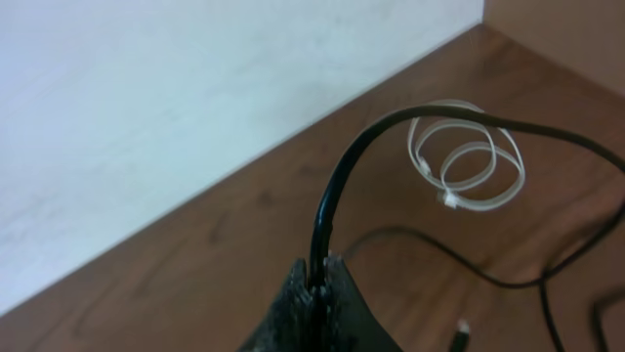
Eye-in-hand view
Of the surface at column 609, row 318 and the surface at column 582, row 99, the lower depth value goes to the surface at column 609, row 318.
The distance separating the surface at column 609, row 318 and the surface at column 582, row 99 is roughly 0.272 meters.
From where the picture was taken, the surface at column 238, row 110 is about 0.453 meters away.
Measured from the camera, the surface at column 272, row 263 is 0.424 meters away.
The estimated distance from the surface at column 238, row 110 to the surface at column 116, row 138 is 0.161 meters.
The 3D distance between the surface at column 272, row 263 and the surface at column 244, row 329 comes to 0.085 meters.
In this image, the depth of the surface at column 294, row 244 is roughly 0.429 meters.
